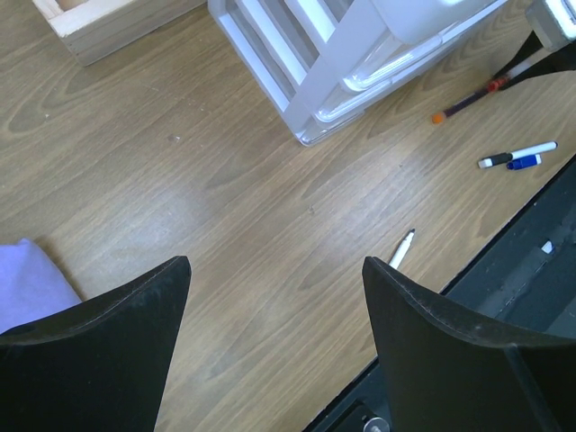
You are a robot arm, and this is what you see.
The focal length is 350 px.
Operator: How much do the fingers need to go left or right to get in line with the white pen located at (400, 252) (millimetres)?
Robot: Right 125 millimetres
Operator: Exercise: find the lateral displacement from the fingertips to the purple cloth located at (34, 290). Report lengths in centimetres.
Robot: Left 19.8 centimetres
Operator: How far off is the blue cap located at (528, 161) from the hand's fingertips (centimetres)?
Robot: 39.8 centimetres
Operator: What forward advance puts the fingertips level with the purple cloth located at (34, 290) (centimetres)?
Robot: 5.5 centimetres
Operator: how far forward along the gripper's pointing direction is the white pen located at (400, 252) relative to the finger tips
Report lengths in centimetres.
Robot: 13.4 centimetres
